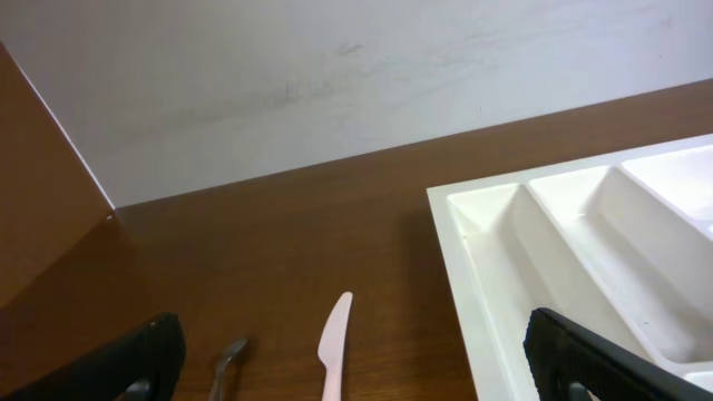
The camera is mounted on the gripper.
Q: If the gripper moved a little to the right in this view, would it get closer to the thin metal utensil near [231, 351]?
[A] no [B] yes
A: A
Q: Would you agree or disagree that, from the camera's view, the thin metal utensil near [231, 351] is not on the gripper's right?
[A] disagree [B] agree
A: B
